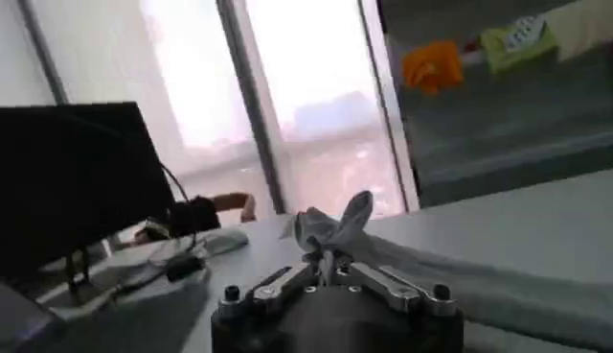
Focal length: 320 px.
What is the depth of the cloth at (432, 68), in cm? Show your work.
True size ≈ 14.7 cm
Edges: (424, 47), (440, 87)
Size in the image = √((440 - 424)² + (87 - 47)²) = 43 px
Depth = focal length × true size / size in the image = 320 × 14.7 / 43 = 109.4 cm
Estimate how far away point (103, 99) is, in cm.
197.6
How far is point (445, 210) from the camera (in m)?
0.582
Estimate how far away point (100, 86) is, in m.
1.963
